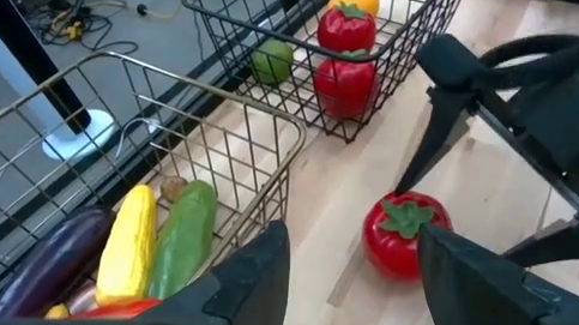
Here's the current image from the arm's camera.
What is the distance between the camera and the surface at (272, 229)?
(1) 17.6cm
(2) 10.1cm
(2) 10.1cm
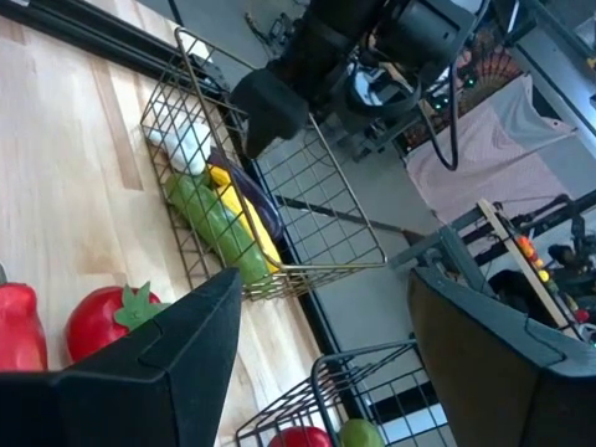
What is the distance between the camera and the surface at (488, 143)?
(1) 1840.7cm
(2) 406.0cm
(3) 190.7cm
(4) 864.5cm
(2) 406.0cm
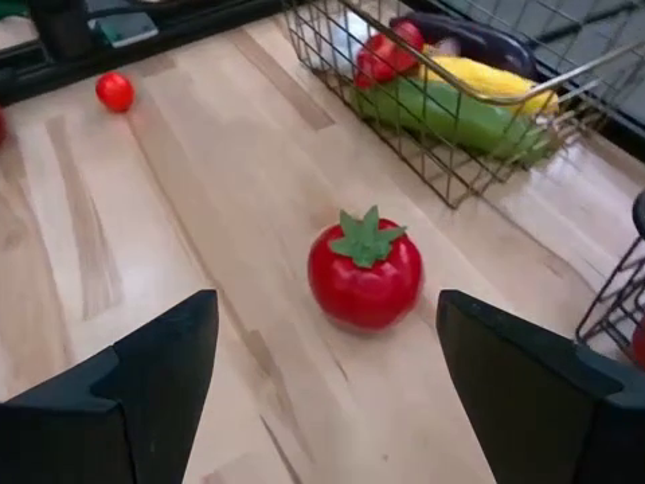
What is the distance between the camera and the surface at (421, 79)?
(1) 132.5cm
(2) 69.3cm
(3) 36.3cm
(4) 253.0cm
(3) 36.3cm
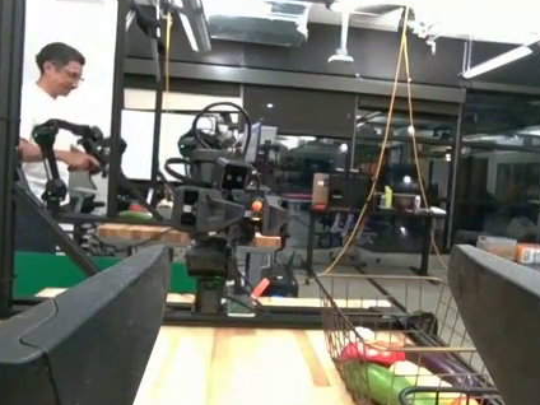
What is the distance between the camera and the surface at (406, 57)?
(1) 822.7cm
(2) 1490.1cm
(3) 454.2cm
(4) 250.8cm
(3) 454.2cm
